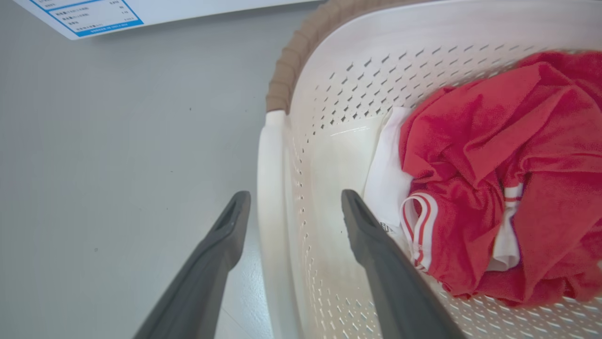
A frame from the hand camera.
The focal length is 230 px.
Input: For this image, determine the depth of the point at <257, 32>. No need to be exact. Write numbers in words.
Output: Twenty-five centimetres
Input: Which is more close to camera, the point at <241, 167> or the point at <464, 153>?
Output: The point at <464, 153>
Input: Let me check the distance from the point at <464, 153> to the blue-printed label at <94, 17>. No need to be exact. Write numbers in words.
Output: Thirty-five centimetres
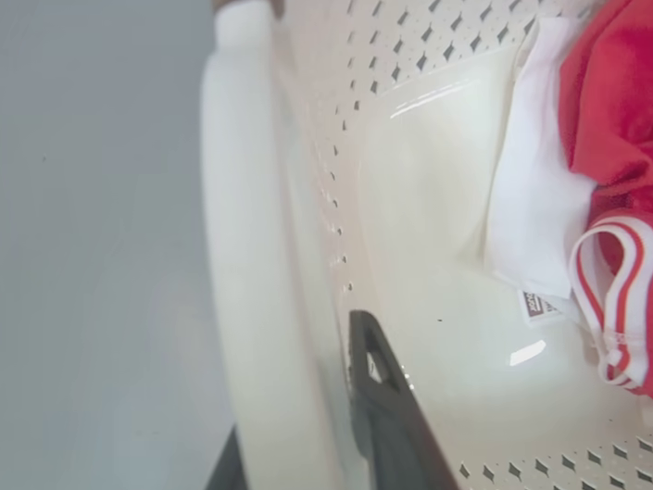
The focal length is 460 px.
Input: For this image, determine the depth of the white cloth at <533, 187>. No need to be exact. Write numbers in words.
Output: Twenty centimetres
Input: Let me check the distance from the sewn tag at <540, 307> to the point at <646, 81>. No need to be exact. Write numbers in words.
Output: Ten centimetres
